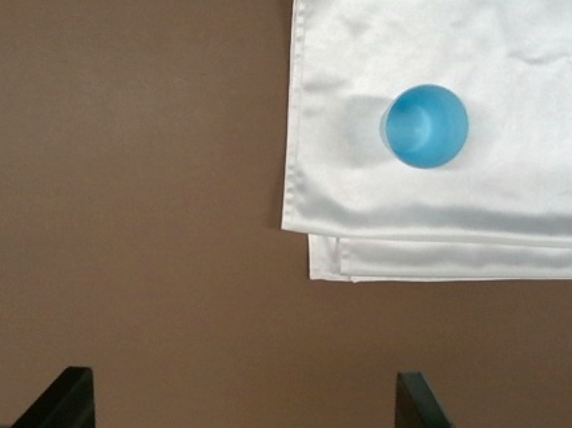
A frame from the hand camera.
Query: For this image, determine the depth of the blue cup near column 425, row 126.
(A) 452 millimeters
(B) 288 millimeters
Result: A
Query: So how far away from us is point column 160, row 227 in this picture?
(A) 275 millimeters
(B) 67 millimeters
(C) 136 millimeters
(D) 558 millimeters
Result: D
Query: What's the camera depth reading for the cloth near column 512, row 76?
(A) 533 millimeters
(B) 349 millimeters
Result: A
